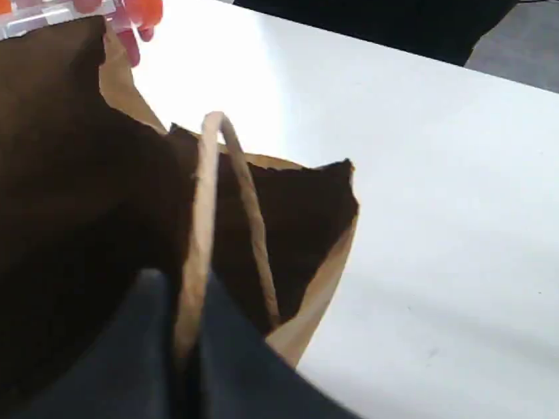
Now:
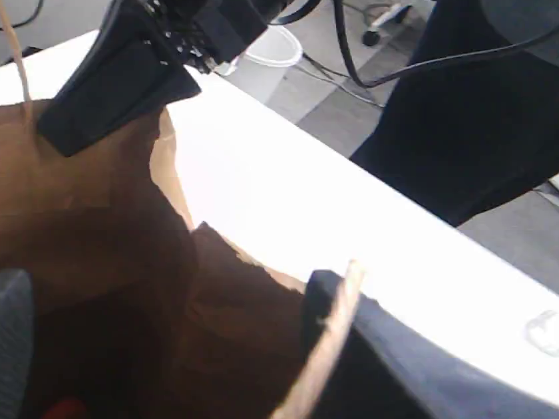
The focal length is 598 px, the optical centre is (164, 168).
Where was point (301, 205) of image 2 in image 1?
[332, 104]
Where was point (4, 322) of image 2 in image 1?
on the gripper
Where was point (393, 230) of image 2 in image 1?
[434, 98]
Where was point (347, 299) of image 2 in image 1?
on the gripper
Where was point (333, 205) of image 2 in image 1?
[364, 92]
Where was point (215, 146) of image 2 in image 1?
[225, 72]
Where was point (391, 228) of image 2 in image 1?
[432, 96]
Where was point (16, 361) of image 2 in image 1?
on the gripper
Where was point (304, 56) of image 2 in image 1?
out of view
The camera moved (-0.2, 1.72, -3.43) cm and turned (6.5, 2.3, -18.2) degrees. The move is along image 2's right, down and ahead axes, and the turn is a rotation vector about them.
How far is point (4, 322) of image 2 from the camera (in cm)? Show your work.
In image 1: it moves with the camera, so can't triangulate
Estimated depth ~ 9.9 cm
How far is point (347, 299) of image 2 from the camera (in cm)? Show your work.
In image 1: it moves with the camera, so can't triangulate
Estimated depth ~ 10.4 cm
